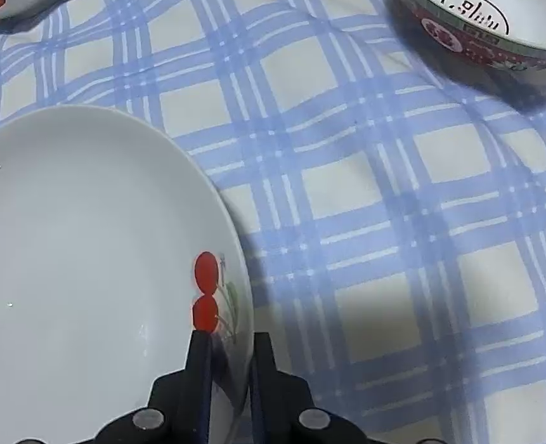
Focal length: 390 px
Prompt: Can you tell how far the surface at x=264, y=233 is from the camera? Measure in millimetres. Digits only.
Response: 153

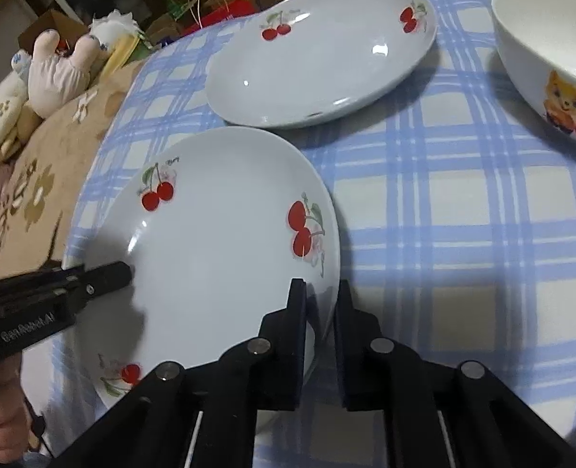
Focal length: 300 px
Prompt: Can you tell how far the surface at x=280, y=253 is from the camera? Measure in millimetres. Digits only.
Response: 153

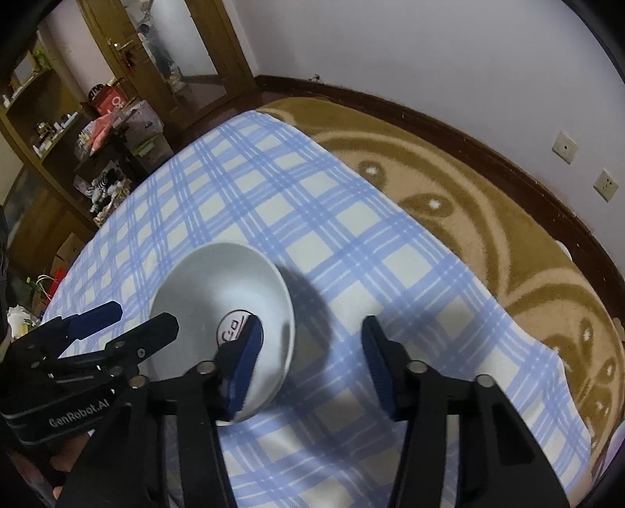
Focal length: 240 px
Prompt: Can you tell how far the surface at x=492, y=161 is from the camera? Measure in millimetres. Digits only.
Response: 689

